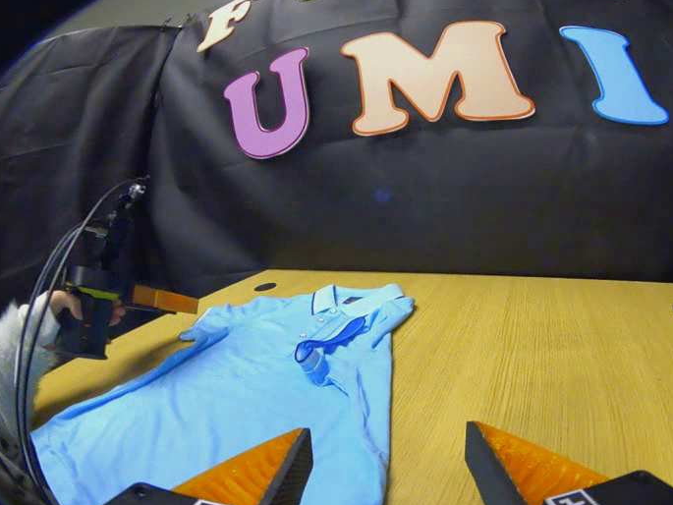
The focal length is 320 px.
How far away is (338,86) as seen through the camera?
1.998ft

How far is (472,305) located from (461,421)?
26.3cm

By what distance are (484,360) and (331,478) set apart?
0.716 ft

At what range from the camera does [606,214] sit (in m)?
0.405

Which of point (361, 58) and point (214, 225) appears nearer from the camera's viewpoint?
point (361, 58)

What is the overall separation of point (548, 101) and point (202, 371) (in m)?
0.731

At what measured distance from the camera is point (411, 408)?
0.248m

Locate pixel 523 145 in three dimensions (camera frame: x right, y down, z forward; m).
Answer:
(0.315, -0.229, 0.459)

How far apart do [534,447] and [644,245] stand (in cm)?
57.0

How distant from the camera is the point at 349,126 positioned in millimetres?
626

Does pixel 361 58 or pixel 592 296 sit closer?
pixel 592 296

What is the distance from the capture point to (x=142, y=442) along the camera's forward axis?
0.229 meters

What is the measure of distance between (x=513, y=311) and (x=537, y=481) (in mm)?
383

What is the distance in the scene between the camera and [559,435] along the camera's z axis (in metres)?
0.162

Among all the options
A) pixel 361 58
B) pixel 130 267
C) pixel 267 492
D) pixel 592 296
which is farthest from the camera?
pixel 130 267

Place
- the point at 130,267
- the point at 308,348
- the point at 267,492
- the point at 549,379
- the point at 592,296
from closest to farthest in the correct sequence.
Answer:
the point at 267,492 < the point at 549,379 < the point at 308,348 < the point at 592,296 < the point at 130,267

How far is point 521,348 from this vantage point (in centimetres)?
30.3

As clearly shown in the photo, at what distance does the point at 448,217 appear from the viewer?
58.1 centimetres

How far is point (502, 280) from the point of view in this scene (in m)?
0.522

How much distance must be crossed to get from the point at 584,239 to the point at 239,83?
3.049 ft

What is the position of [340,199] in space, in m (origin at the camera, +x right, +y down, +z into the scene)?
(0.006, -0.133, 0.694)

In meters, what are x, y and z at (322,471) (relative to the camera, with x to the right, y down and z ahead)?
(-0.019, 0.190, 0.190)

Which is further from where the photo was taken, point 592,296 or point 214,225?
point 214,225
